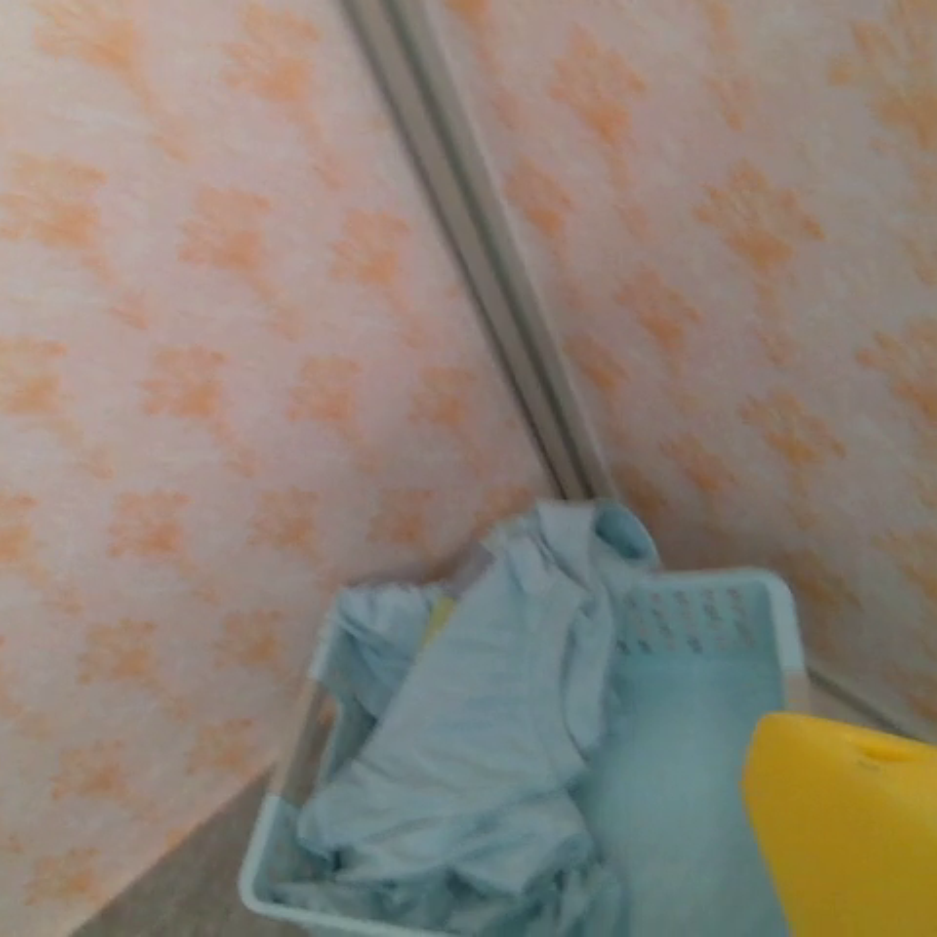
Is the pixel column number of the basket at (703, 610) lower than that of the image's centre column?
A) no
B) yes
Answer: A
Turning the picture 90 degrees anticlockwise into portrait, which half would hold the basket at (703, 610), the top or bottom?
A) bottom
B) top
Answer: B
